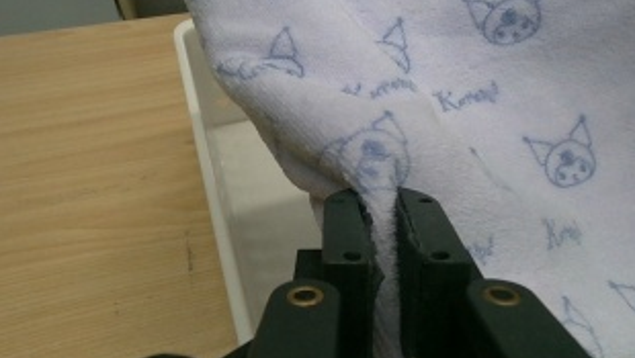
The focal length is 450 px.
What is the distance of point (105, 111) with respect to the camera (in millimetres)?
357

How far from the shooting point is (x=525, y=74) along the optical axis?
0.17 meters

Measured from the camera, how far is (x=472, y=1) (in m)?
0.18

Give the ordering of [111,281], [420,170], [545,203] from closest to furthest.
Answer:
[420,170] → [545,203] → [111,281]

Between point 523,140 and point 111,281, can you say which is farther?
point 111,281

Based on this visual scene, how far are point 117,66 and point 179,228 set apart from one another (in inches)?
7.42

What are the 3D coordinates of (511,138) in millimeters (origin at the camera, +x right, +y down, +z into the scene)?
(72, -15, 163)

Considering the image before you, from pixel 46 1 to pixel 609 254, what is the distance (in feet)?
4.77

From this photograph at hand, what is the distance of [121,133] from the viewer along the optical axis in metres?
0.34

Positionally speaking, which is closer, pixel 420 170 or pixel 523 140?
pixel 420 170

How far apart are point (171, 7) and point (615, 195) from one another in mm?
1635

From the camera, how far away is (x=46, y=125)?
346 millimetres

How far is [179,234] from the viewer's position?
0.28m

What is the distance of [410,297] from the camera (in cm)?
8.2

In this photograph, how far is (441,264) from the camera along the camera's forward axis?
0.07 meters

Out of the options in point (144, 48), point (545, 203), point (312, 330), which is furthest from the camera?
point (144, 48)

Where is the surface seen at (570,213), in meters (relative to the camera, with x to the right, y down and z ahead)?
(0.089, 0.012, 0.152)

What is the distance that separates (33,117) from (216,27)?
0.906 ft

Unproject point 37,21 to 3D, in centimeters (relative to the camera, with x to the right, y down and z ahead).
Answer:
(-76.6, -43.2, 126.1)

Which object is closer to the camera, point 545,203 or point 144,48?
point 545,203

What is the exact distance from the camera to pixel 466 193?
0.12 m

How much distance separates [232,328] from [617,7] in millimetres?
235

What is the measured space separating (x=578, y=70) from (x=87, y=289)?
10.75 inches
